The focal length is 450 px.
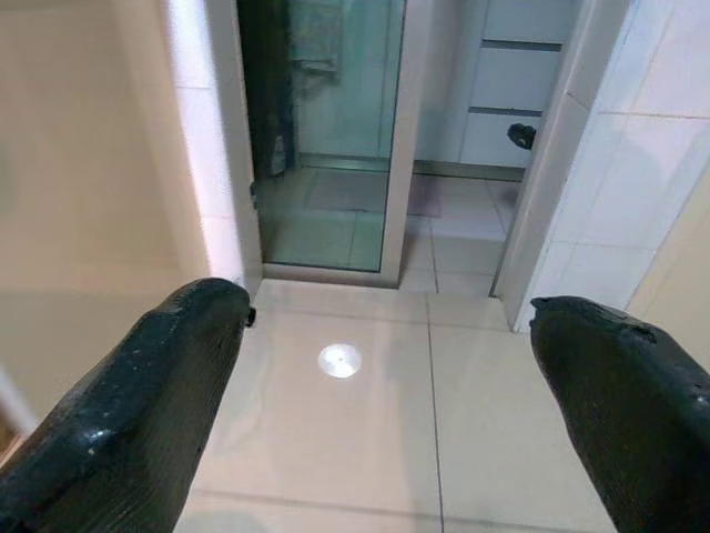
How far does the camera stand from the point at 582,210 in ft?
2.975

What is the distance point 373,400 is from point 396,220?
45.0cm

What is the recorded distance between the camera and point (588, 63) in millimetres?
833

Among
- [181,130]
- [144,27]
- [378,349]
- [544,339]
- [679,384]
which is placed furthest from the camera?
[378,349]

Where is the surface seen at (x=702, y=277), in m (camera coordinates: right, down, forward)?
(0.639, 0.032, 0.818)

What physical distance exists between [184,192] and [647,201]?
90.6 cm

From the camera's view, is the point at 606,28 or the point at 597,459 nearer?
the point at 597,459

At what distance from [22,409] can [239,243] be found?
0.536 meters

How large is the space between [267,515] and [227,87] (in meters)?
0.774

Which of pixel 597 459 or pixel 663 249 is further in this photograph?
pixel 663 249

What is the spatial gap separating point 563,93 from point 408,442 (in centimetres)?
76.4

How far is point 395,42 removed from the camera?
93.8 centimetres

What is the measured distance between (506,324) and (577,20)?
67.5 centimetres

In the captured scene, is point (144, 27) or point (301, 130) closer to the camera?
point (144, 27)

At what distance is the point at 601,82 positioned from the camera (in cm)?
78.4

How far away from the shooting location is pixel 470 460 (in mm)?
844

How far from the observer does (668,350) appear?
7.1cm

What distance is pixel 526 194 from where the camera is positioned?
41.64 inches

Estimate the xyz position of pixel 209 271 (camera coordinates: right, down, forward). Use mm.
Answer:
(-331, 27, 1038)

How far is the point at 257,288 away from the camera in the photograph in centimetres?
120.1

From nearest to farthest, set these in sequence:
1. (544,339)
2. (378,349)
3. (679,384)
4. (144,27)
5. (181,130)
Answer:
(679,384)
(544,339)
(144,27)
(181,130)
(378,349)

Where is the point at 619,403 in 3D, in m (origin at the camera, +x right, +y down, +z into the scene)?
(0.043, 0.023, 0.073)

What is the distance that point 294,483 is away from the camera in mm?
802
